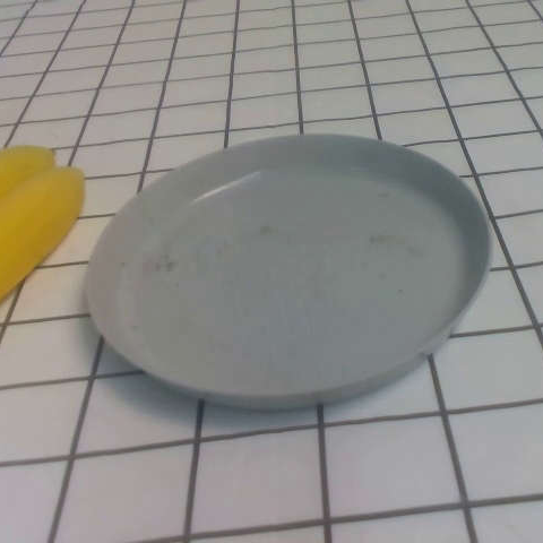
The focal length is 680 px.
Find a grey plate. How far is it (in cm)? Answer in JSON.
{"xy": [292, 260], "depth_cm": 34.4}
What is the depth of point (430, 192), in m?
0.371
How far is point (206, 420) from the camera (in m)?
0.277
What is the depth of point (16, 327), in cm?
32.8
